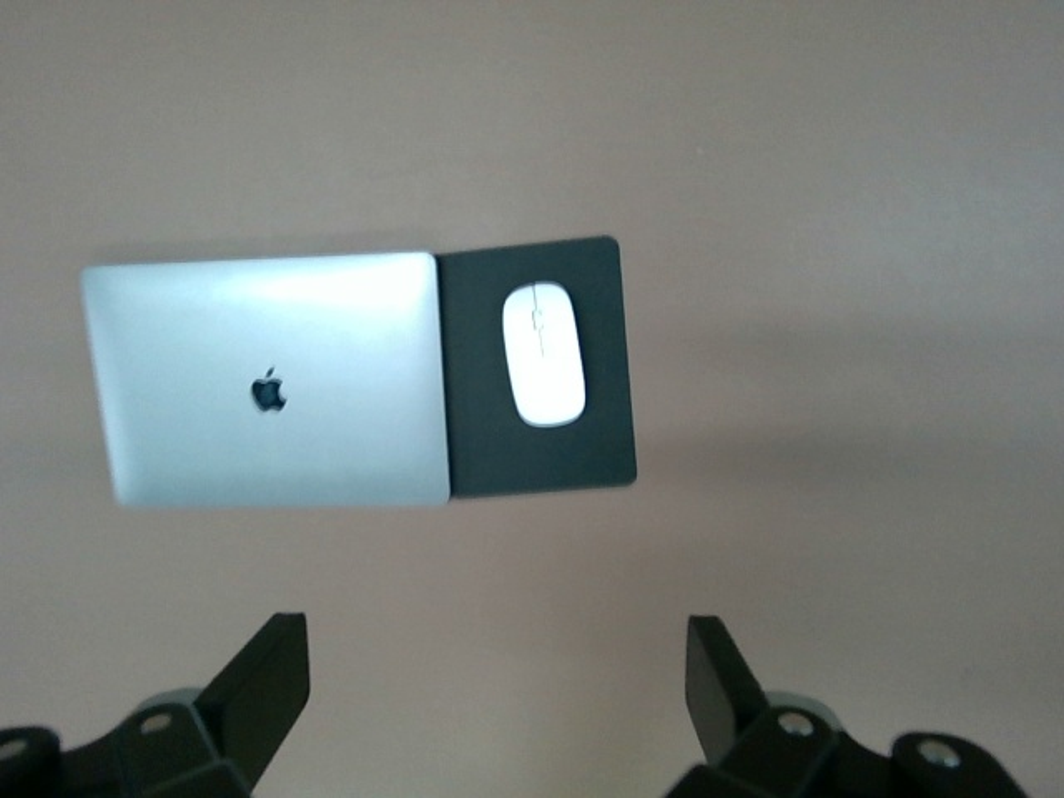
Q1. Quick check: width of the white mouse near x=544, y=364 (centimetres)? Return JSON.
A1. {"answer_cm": 5.8}

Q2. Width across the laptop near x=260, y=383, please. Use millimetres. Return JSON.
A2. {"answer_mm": 209}

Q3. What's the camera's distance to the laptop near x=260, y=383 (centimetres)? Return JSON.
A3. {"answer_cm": 54.1}

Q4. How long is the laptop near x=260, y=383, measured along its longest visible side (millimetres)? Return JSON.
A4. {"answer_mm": 305}

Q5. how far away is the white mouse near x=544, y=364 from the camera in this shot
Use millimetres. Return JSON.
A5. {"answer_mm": 520}

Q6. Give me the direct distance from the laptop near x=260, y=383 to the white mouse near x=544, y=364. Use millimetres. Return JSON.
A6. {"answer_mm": 241}

